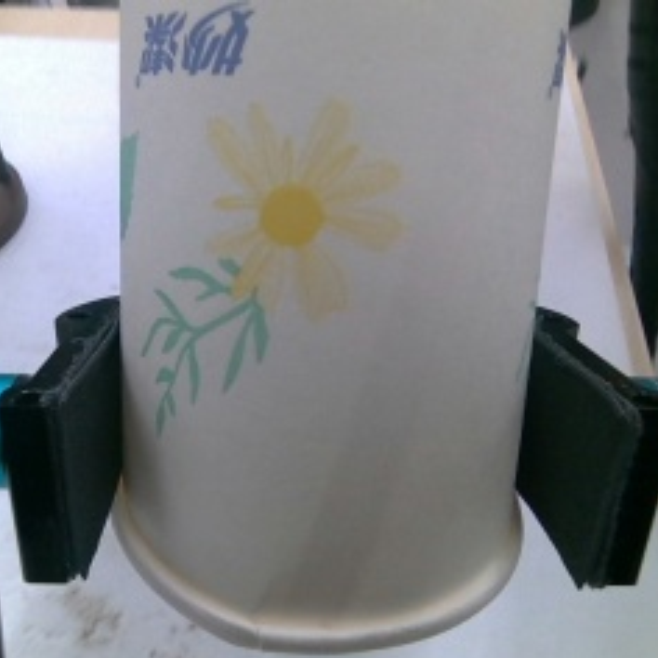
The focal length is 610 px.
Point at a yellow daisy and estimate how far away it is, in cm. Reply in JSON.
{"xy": [308, 188], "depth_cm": 6.6}
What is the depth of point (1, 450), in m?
0.077
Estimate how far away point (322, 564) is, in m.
0.077
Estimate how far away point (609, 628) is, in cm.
17.7
